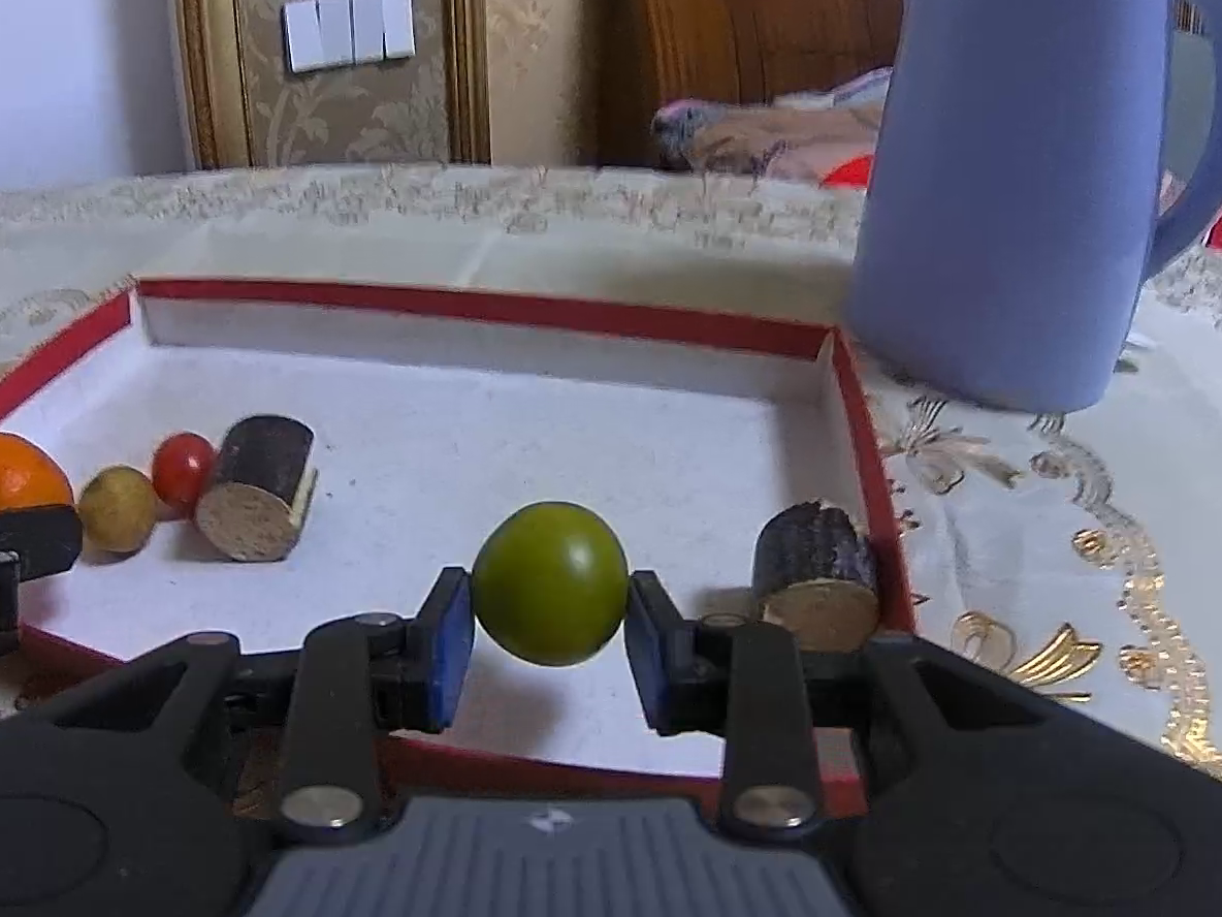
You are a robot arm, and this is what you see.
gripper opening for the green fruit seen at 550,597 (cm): 3.0
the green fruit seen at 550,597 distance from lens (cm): 13.1
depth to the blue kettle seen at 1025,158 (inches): 10.3
